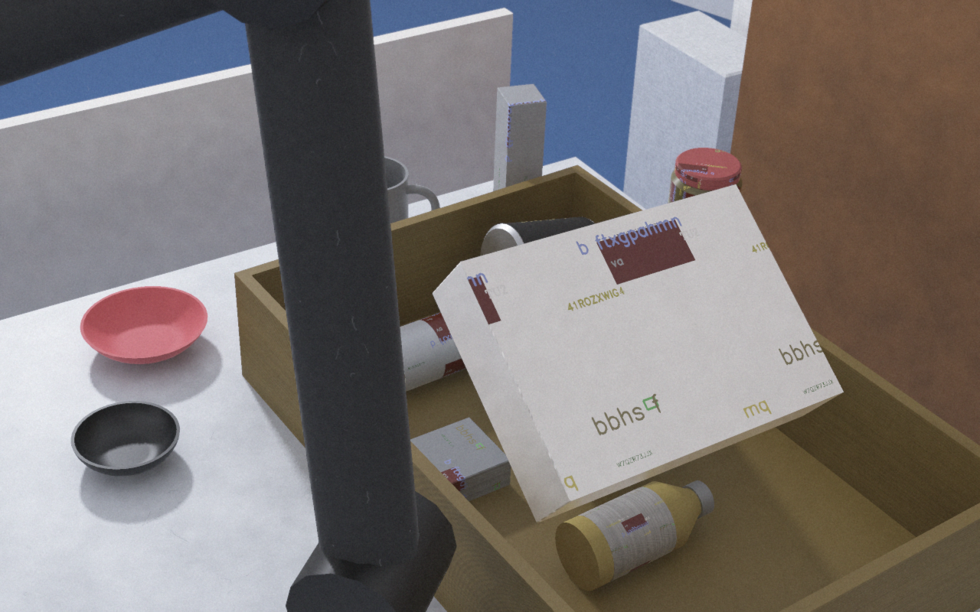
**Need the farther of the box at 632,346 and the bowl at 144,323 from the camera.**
bowl

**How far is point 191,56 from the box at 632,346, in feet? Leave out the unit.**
9.4

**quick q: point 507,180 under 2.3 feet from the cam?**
No.

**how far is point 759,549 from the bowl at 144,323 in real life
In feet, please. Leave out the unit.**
2.2

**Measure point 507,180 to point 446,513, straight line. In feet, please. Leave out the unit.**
1.7

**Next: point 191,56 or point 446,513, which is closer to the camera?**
point 446,513

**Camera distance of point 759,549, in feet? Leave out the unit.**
4.1

